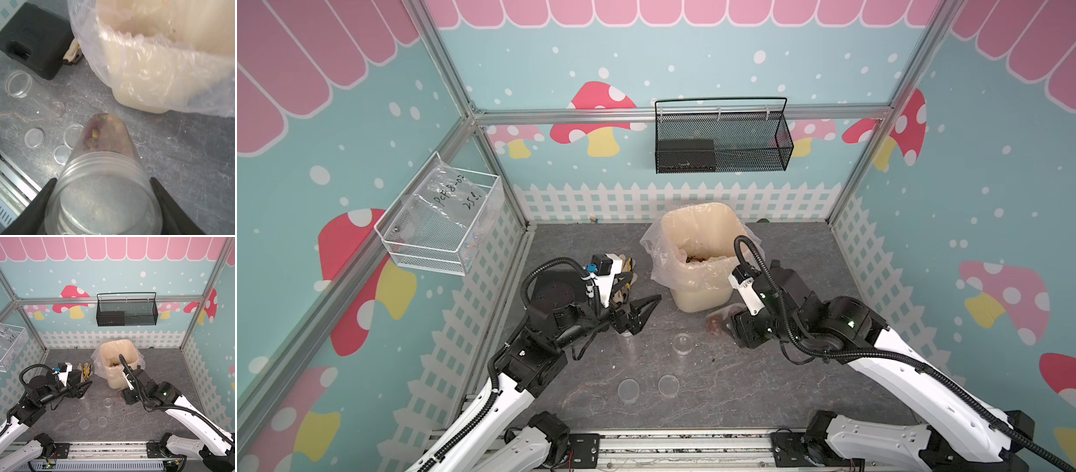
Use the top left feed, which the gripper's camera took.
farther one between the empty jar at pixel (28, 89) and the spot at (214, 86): The empty jar at pixel (28, 89)
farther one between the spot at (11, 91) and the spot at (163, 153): The spot at (163, 153)
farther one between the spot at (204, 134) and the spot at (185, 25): The spot at (204, 134)
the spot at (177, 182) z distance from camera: 14.4 in
